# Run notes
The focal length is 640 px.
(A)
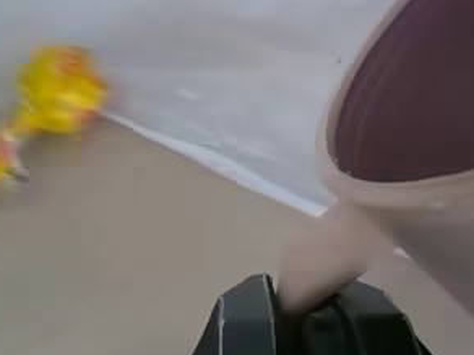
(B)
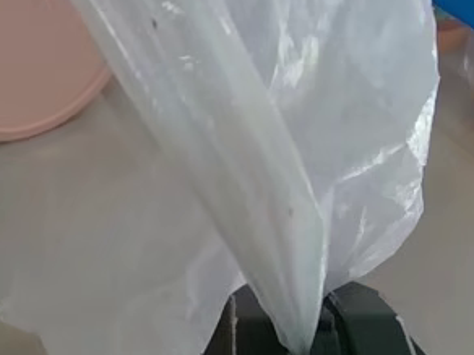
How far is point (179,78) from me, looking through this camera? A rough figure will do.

7 centimetres

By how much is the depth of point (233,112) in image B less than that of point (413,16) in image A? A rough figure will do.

5 centimetres

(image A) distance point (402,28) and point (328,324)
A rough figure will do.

7 centimetres

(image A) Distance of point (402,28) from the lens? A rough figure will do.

12 centimetres

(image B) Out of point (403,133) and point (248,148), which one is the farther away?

point (403,133)

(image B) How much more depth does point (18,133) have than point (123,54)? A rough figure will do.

13 centimetres

